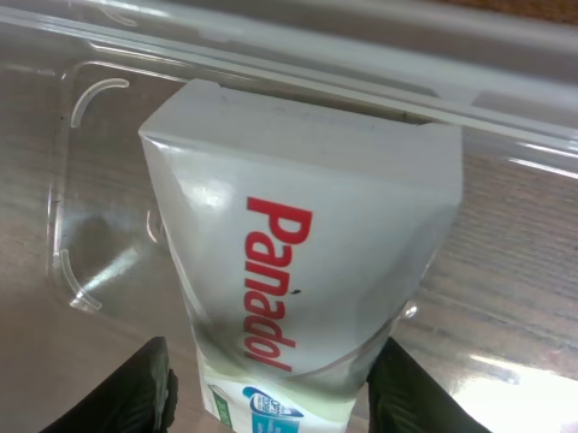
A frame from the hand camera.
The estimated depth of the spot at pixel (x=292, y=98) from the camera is 5 inches.
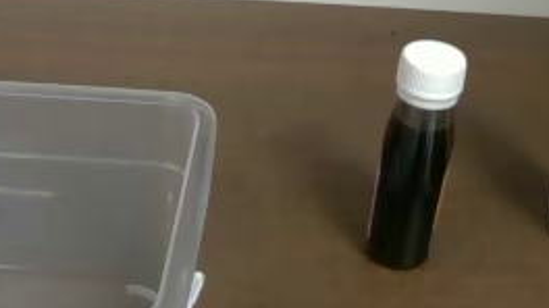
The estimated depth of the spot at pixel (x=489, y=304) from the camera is 13 inches.
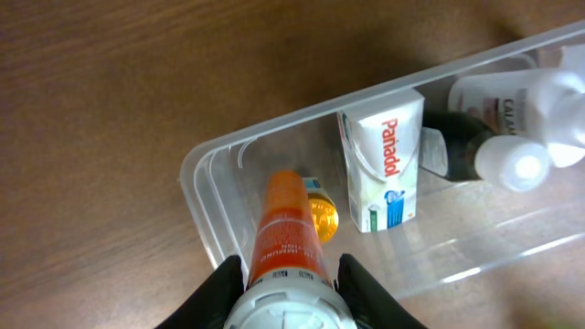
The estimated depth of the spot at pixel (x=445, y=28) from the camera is 10 inches.
